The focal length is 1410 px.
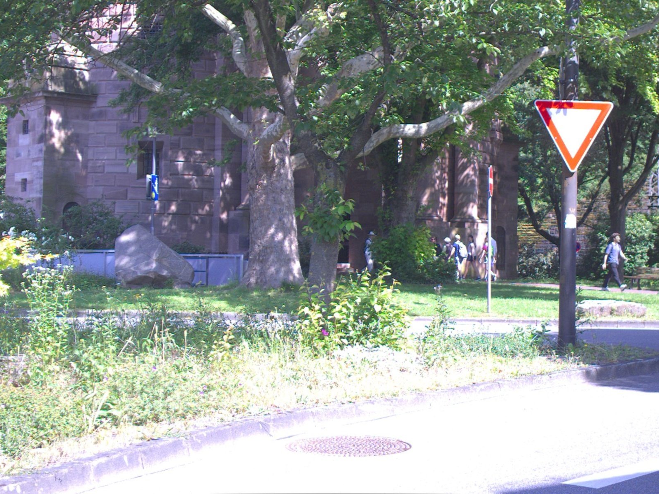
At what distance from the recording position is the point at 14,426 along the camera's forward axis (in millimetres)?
8458

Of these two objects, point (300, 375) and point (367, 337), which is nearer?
point (300, 375)

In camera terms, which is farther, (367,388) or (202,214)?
(202,214)

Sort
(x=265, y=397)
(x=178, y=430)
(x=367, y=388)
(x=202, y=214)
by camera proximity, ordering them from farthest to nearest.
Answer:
(x=202, y=214) > (x=367, y=388) > (x=265, y=397) > (x=178, y=430)

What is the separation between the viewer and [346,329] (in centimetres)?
1326

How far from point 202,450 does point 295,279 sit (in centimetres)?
2145

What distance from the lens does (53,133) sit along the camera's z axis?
50579 mm

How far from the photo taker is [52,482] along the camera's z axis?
303 inches

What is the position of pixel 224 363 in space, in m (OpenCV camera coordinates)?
(-0.89, 0.98, 11.97)

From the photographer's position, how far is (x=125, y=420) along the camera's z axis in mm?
9377

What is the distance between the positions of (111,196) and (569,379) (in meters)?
39.7

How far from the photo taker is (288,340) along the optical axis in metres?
12.6

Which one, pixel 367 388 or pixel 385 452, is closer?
pixel 385 452

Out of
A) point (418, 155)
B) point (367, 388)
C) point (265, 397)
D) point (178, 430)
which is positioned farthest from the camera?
point (418, 155)

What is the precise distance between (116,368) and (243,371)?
123 cm

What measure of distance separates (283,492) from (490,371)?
515cm

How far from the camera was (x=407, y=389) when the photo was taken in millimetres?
11561

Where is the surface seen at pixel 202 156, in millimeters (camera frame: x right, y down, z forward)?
(-4608, -3255, 51059)

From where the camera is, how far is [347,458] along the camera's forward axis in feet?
30.3

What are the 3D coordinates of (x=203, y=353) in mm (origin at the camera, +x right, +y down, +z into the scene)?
(-1145, 958, 12815)

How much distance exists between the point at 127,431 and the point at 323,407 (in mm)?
1874

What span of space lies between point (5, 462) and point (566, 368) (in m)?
6.73

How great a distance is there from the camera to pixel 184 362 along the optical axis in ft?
38.6
